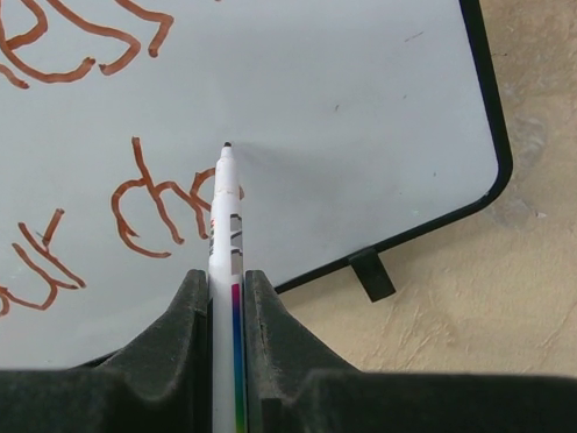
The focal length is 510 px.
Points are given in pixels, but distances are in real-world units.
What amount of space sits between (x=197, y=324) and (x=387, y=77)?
0.126 metres

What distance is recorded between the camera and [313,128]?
196 millimetres

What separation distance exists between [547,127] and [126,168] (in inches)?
8.07

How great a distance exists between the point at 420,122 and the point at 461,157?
26 mm

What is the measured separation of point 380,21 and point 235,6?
0.161 ft

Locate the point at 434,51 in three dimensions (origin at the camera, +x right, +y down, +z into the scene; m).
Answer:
(0.050, -0.058, 0.185)

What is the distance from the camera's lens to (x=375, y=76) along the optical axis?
18.7 centimetres

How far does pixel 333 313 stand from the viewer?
0.876 ft

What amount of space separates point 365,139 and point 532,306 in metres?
0.121

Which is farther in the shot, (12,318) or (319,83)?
(12,318)

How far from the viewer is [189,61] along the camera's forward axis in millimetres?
173

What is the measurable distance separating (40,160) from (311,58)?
10.9 cm

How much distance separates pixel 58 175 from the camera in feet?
0.630

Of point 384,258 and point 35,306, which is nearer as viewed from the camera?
point 35,306

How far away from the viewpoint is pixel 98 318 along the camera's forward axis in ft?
0.795

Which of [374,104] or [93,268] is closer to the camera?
[374,104]

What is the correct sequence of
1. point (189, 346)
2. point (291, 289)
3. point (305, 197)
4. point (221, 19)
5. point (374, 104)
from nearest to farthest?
point (189, 346)
point (221, 19)
point (374, 104)
point (305, 197)
point (291, 289)

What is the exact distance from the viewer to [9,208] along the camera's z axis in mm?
198

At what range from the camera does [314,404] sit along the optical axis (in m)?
0.033

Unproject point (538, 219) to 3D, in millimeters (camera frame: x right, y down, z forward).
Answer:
(119, 2, 257)

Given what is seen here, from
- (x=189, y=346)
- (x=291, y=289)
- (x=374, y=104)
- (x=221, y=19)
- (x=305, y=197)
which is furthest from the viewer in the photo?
(x=291, y=289)

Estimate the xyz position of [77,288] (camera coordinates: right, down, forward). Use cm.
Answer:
(-10.0, 3.4, 22.9)

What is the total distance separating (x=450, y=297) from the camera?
0.845 feet
